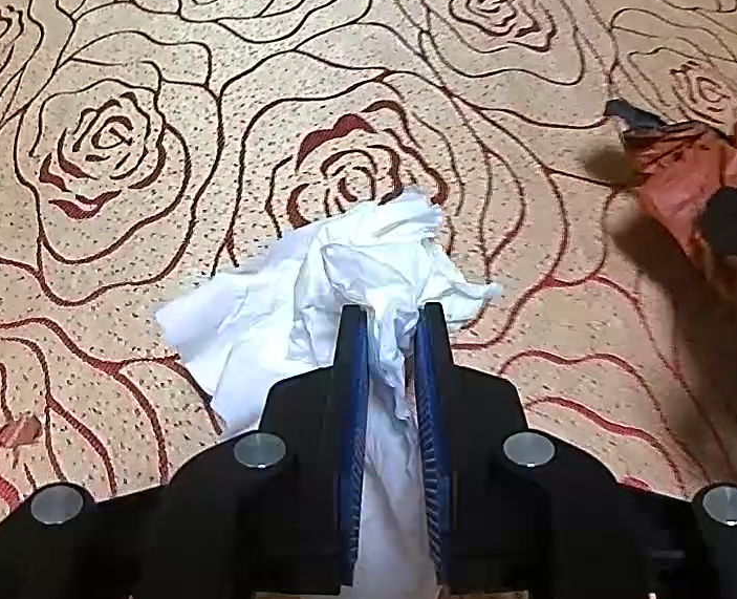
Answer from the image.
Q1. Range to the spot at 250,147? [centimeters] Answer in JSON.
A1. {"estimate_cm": 22.5}

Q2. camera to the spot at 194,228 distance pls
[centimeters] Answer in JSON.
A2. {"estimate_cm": 20.4}

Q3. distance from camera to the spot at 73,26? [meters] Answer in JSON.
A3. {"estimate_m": 0.265}

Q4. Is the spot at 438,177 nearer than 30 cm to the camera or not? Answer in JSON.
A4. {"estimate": true}

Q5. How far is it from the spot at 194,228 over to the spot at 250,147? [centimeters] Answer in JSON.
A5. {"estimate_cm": 4.0}

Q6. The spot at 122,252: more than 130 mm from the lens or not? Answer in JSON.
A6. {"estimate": true}

